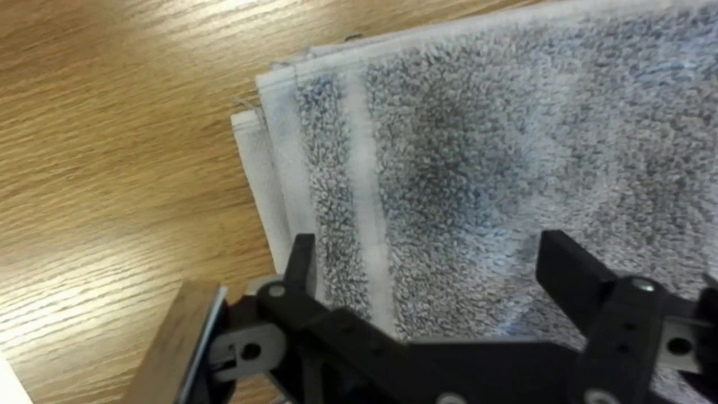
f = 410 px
200 millimetres — is pixel [562, 249] closer than that to the camera? Reply YES or NO. YES
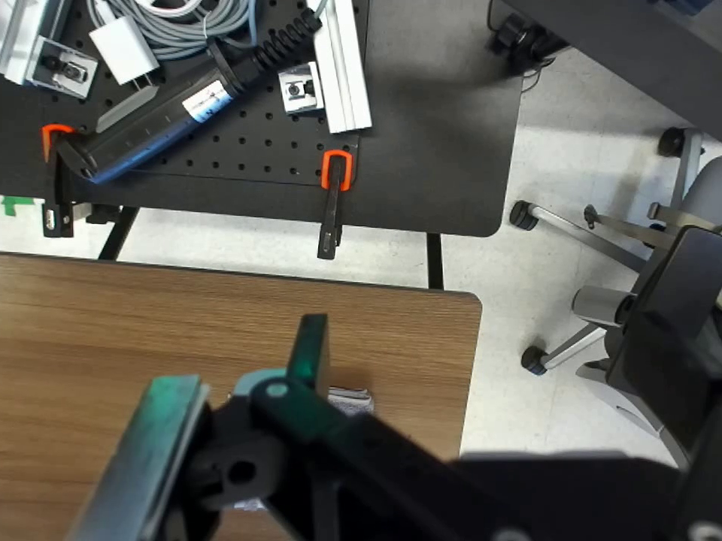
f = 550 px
950 millimetres — is pixel [87, 362] closer than that to the camera? Reply YES or NO. YES
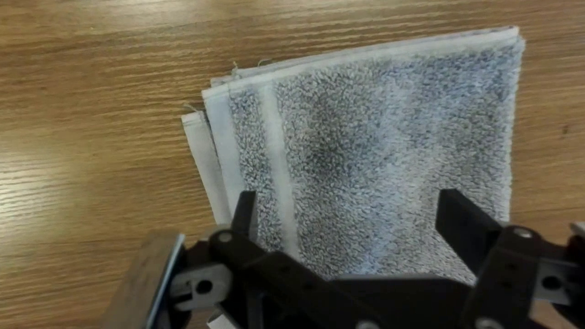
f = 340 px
400 millimetres — is pixel [344, 75] closer than that to the camera? Reply YES or NO. YES
